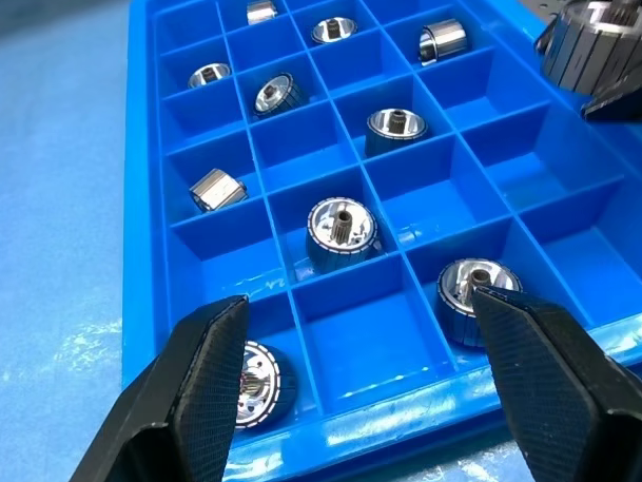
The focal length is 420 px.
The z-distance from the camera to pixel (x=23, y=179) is 31 centimetres.
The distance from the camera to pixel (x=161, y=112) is 25 centimetres.
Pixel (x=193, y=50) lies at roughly 29 centimetres from the camera.
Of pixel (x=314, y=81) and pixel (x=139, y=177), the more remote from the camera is pixel (x=314, y=81).
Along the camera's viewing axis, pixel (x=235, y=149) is 24 centimetres out.
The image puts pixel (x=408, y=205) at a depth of 23 centimetres.
